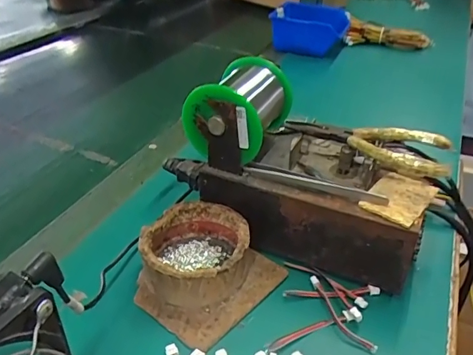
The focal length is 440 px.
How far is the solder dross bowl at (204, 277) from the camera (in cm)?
35.6
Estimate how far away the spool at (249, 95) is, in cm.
37.9
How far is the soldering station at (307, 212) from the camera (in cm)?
38.7
